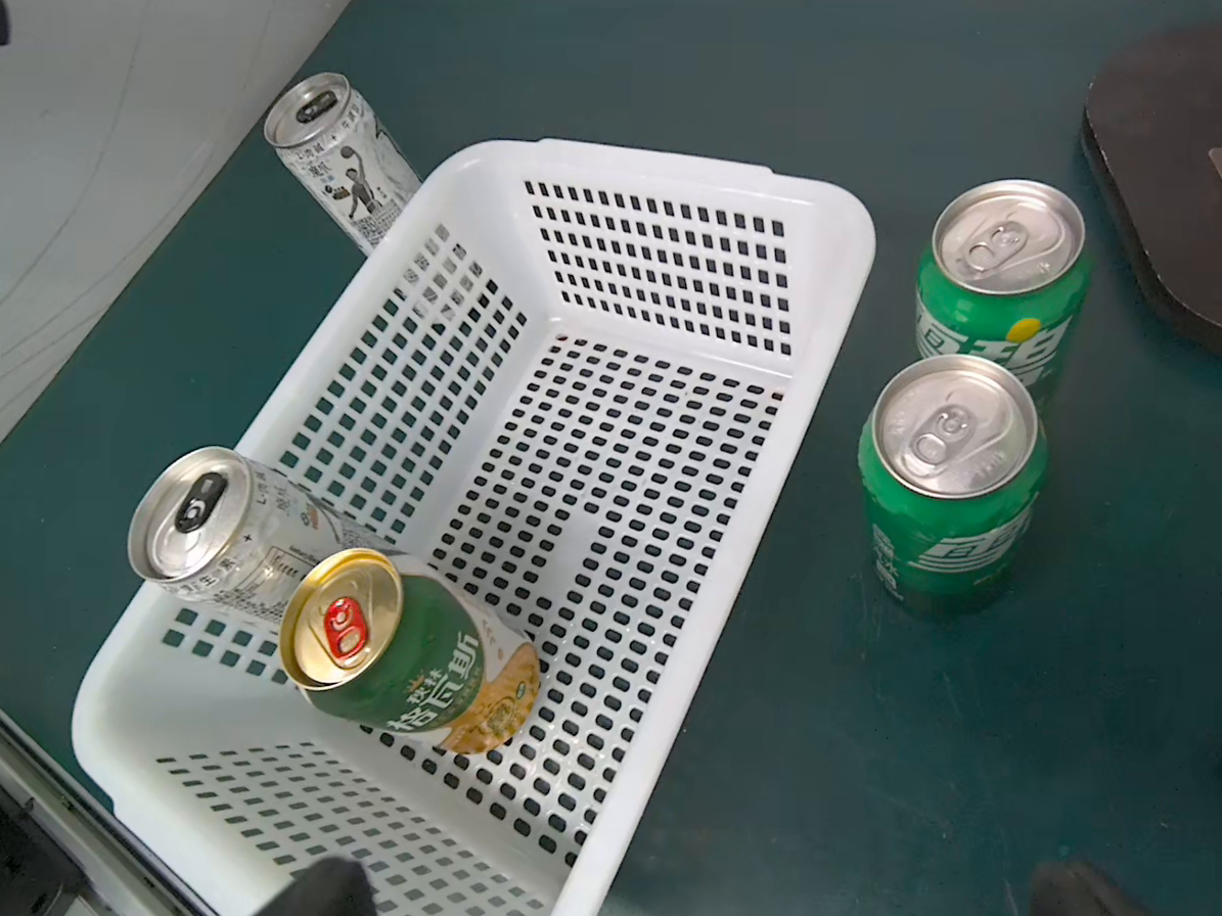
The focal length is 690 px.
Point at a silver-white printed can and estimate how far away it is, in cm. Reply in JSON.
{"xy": [321, 127], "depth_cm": 39.0}
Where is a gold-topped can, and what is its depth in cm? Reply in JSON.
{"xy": [403, 659], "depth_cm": 26.5}
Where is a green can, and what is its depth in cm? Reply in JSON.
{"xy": [955, 446], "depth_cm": 24.7}
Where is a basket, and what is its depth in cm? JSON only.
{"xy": [546, 395], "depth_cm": 45.2}
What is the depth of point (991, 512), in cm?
24.6
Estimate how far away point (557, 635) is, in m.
0.383
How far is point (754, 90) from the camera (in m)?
0.531
